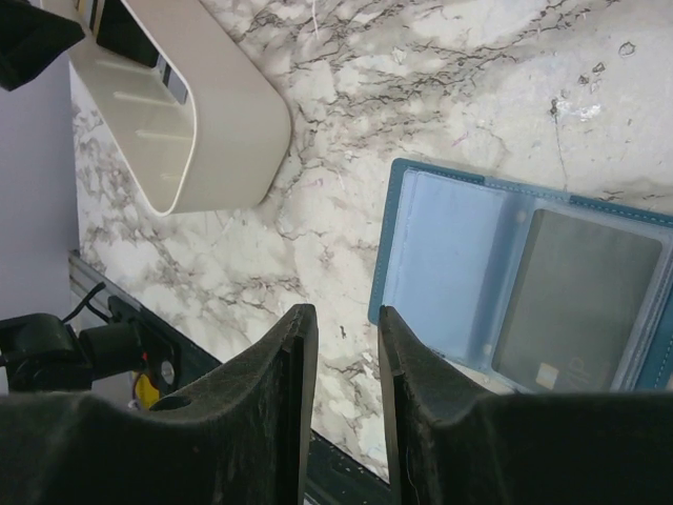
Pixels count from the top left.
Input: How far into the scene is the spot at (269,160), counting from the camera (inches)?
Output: 13.1
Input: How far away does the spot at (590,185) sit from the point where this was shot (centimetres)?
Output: 19.6
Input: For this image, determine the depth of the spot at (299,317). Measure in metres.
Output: 0.128
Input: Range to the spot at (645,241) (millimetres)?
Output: 175
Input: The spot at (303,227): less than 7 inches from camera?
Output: no
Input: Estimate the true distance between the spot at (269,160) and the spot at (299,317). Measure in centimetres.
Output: 22.5
